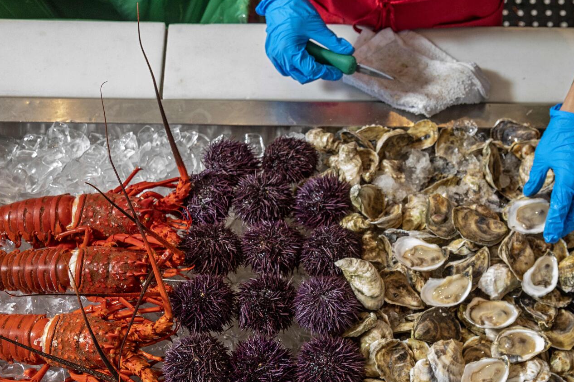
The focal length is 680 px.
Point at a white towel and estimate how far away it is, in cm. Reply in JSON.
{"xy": [415, 73], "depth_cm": 118.0}
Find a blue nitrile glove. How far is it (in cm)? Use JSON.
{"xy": [573, 171], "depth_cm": 95.2}
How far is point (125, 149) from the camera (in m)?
1.12
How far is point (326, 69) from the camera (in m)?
1.12
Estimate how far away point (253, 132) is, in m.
1.14
